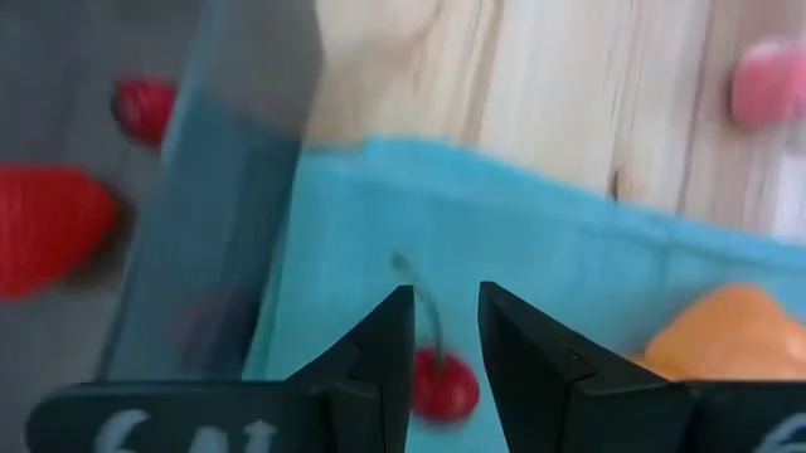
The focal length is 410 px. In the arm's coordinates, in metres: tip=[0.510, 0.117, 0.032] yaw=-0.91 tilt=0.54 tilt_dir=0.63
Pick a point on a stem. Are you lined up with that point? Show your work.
Stem: at (430, 310)
Spot straight below the gripper: (440, 302)
Offset right in the image ≈ -0.003 m
Offset up in the image ≈ -0.003 m
Image right, in the arm's axes = (cos(yaw), sin(yaw)) = (cos(-0.91), sin(-0.91)) = (0.614, -0.790)
Image up, in the arm's axes = (-sin(yaw), cos(yaw)) = (0.790, 0.614)
Move = offset right * image right + offset up * image up = -0.003 * (0.614, -0.790) + (-0.003) * (0.790, 0.614) = (-0.004, 0.001) m
Target = tip + move = (0.510, 0.117) + (-0.004, 0.001) = (0.506, 0.118) m
Length of the move = sqrt((-0.004)^2 + 0.001^2) = 0.004 m
Lined up (within 0.02 m)? 0.004 < 0.02, so yes
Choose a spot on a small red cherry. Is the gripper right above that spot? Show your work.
Small red cherry: at (443, 385)
Spot straight below the gripper: (440, 302)
Offset right in the image ≈ 0.000 m
Offset up in the image ≈ -0.023 m
Image right, in the arm's axes = (cos(yaw), sin(yaw)) = (cos(-0.91), sin(-0.91)) = (0.614, -0.790)
Image up, in the arm's axes = (-sin(yaw), cos(yaw)) = (0.790, 0.614)
Move = offset right * image right + offset up * image up = 0.000 * (0.614, -0.790) + (-0.023) * (0.790, 0.614) = (-0.018, -0.014) m
Target = tip + move = (0.510, 0.117) + (-0.018, -0.014) = (0.492, 0.103) m
Length of the move = sqrt((-0.018)^2 + (-0.014)^2) = 0.023 m
Lined up (within 0.02 m)? 0.023 >= 0.02, so no
